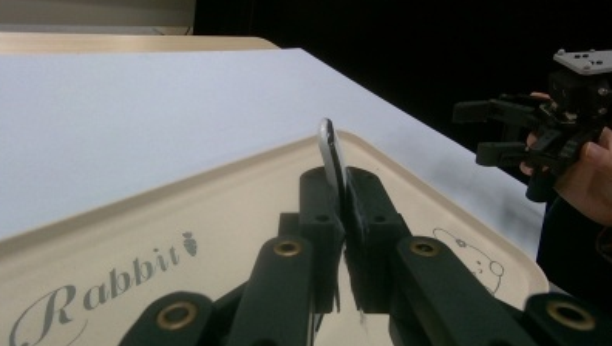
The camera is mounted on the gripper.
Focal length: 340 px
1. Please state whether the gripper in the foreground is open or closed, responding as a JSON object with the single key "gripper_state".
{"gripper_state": "closed"}
2. How far is the surface at (481, 244) from where the picture was taken? Give it in inches. Number only.
13.2
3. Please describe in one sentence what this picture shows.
A dark gripper holds a thin, shiny object above a cream tray bearing the word "Rabbit" and a line drawing, while a hand holds another dark gripper-like device at the right.
4. I want the one farther from the camera, the point at (331, 155) or the surface at (118, 186).
surface at (118, 186)
